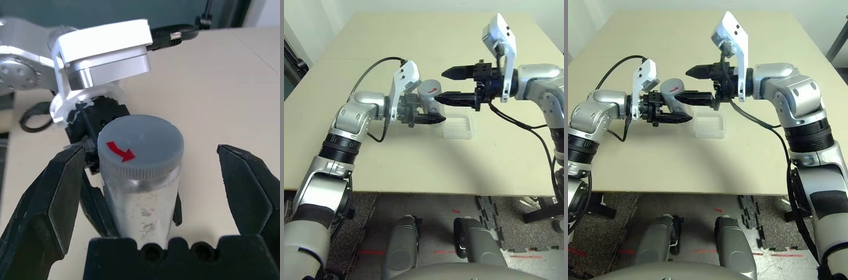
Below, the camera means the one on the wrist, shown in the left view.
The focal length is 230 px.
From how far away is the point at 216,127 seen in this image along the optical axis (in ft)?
1.37

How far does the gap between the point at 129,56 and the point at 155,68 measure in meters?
0.43

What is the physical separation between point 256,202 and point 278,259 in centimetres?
1.9

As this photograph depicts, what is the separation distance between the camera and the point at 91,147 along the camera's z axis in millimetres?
178

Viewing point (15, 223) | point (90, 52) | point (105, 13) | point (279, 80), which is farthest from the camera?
point (105, 13)

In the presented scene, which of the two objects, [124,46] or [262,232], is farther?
[124,46]

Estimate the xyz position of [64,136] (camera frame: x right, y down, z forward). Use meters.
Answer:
(-0.128, -0.005, 0.388)

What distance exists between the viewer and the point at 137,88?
498 mm

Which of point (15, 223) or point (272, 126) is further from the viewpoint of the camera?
point (272, 126)

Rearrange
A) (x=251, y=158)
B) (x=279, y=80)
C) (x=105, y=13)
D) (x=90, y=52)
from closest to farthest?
(x=251, y=158)
(x=90, y=52)
(x=279, y=80)
(x=105, y=13)

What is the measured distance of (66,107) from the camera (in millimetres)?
197

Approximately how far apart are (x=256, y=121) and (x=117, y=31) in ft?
1.23

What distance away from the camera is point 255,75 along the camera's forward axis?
0.56 meters

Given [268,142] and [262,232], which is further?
[268,142]

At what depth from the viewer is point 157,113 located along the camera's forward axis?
439 mm

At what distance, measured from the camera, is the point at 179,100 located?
0.47m

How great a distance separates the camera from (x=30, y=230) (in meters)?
0.07

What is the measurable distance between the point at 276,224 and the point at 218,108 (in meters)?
0.41

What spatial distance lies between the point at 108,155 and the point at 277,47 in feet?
2.43

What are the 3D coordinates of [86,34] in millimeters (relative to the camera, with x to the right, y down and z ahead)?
(-32, -63, 135)

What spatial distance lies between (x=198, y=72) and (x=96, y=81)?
0.46m

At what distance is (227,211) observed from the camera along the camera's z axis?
12.08 inches

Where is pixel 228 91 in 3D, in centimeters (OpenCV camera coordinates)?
(19.3, -10.6, 50.3)
